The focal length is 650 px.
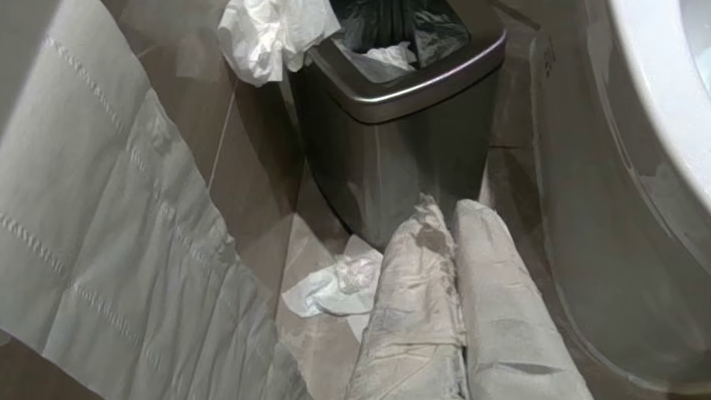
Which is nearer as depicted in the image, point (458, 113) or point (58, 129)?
point (58, 129)

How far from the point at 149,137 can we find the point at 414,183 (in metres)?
0.48

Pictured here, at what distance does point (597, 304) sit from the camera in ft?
2.26

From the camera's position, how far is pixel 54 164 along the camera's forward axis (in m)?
0.19

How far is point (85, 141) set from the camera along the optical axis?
0.20m

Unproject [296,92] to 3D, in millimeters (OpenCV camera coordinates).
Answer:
(-57, -106, 668)

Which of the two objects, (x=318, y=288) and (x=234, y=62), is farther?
(x=318, y=288)

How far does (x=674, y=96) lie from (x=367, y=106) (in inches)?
10.15

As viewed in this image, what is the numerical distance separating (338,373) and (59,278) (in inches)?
23.10

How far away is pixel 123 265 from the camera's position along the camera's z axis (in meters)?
0.23

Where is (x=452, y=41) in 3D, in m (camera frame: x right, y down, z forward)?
(0.099, -0.157, 0.662)

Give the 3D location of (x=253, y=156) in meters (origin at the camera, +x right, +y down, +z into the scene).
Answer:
(-0.105, -0.044, 0.695)

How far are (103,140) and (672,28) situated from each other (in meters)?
0.38

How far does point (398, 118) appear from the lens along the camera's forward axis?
593mm

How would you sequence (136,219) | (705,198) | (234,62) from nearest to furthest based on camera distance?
(136,219) < (705,198) < (234,62)

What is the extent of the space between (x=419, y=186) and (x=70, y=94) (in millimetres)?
536

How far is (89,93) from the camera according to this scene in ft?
0.66

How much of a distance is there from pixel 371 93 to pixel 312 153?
169 mm

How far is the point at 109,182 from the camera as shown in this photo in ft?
0.70

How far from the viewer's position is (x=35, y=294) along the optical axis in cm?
17.8

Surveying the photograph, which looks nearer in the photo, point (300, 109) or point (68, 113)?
point (68, 113)

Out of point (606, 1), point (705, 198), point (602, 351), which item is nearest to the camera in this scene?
point (705, 198)

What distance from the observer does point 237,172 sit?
25.36 inches
